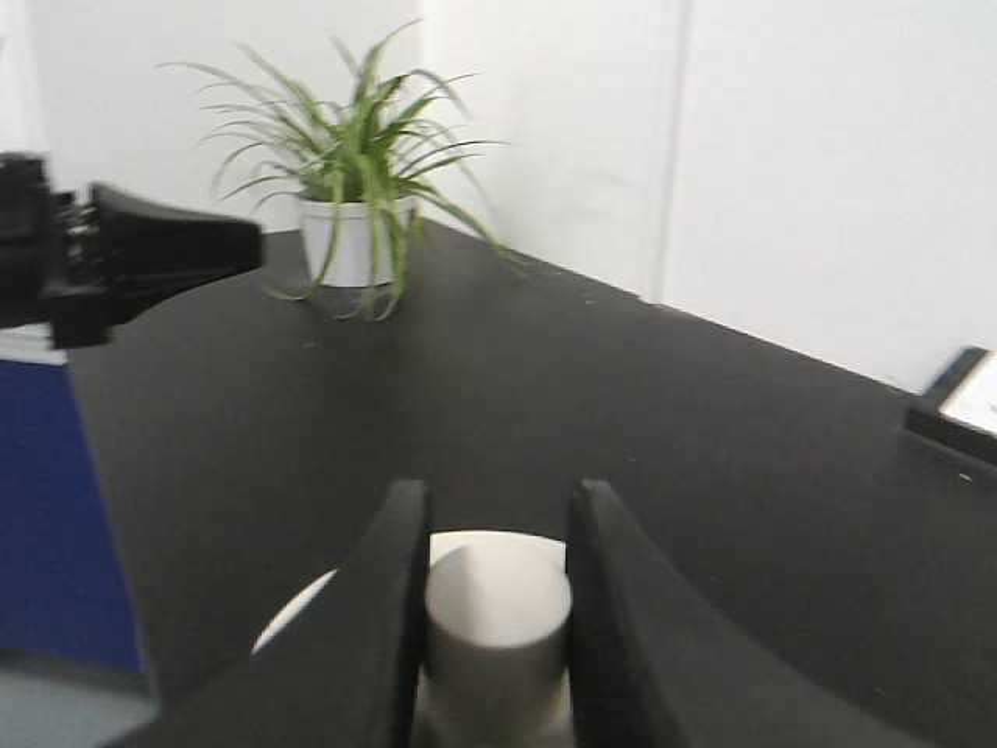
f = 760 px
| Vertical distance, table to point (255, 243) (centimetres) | 25 |
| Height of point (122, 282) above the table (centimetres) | 25 |
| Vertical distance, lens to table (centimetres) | 34 |
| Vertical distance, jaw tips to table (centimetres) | 27 |
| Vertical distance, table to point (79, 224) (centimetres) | 27 |
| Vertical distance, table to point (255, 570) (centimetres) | 0 |
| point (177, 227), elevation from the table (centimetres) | 27 |
